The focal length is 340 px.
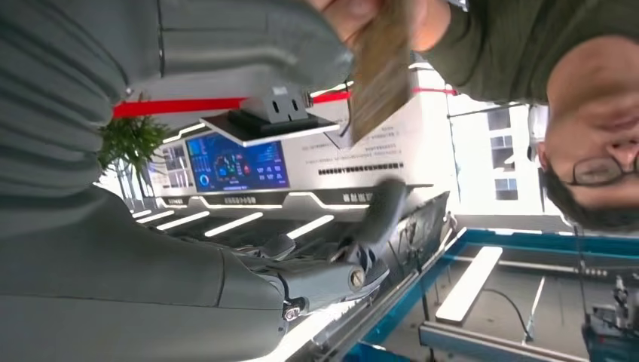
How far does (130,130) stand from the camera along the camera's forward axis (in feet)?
10.593

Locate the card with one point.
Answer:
(380, 71)
